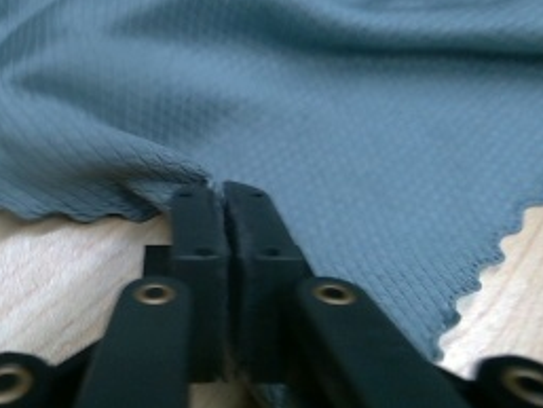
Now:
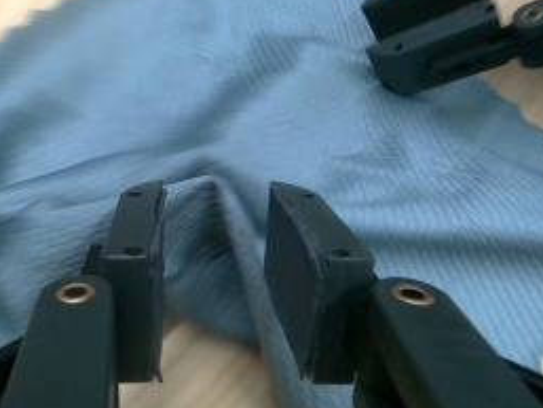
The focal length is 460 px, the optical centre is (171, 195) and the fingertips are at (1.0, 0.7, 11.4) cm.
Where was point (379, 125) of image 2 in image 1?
out of view
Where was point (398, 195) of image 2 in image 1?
[434, 1]
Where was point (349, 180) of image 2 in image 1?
out of view
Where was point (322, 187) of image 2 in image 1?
[359, 2]
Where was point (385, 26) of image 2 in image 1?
out of view
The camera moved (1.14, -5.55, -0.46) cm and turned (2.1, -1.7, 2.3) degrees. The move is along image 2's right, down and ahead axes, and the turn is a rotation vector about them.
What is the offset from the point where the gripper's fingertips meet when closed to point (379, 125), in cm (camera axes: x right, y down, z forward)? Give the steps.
Match in image 1: out of view, so can't triangulate
Estimated depth ≈ 16.7 cm
Right of the camera = (x − centre x) × depth ÷ focal length = (379 − 171) × 16.7 ÷ 460 = 7.6 cm
Down from the camera = (y − centre y) × depth ÷ focal length = (125 − 195) × 16.7 ÷ 460 = -2.5 cm
Offset = (right, down, depth) − fingertips = (7.6, -2.5, 16.7) − (1.0, 0.7, 11.4) = (6.6, -3.2, 5.3) cm
Between the fingers? no
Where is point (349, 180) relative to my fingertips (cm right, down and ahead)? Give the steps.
Match in image 1: out of view, so can't triangulate
Estimated depth ≈ 14.2 cm
Right of the camera = (x − centre x) × depth ÷ focal length = (349 − 171) × 14.2 ÷ 460 = 5.5 cm
Down from the camera = (y − centre y) × depth ÷ focal length = (180 − 195) × 14.2 ÷ 460 = -0.5 cm
Offset = (right, down, depth) − fingertips = (5.5, -0.5, 14.2) − (1.0, 0.7, 11.4) = (4.5, -1.2, 2.8) cm
Between the fingers? no
